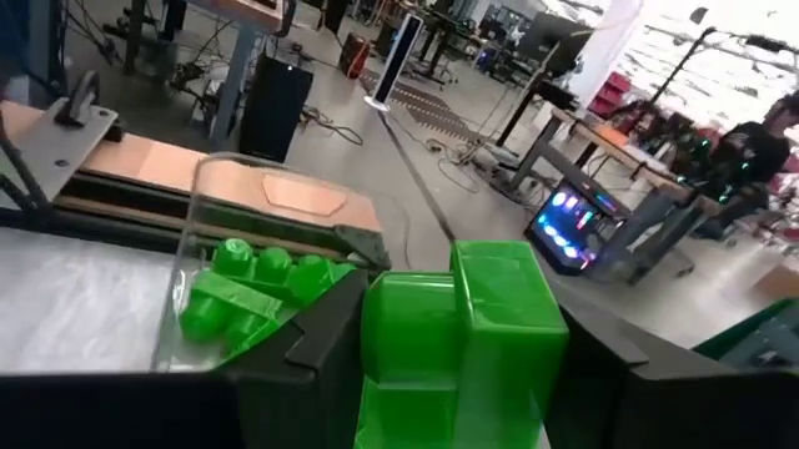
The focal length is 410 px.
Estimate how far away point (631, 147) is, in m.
2.83
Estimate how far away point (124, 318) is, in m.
0.28
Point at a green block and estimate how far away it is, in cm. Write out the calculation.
Pixel: (465, 336)
Opposite edges: (362, 345), (564, 345)
Span in pixels = 564 - 362 = 202 px
Actual span ≈ 4.0 cm
Depth = focal length * actual span / span in pixels = 410 * 4.0 / 202 = 8.1 cm
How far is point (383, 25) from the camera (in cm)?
487.6
